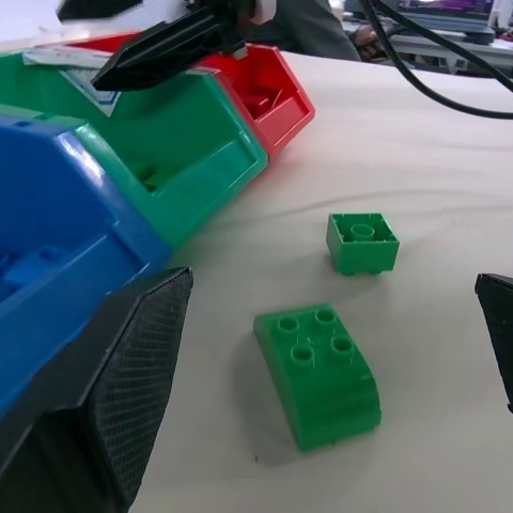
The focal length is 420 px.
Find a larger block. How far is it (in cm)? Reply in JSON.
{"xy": [315, 374], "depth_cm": 13.9}
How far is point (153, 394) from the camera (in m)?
0.076
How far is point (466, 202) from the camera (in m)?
0.290
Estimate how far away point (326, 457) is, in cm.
13.5
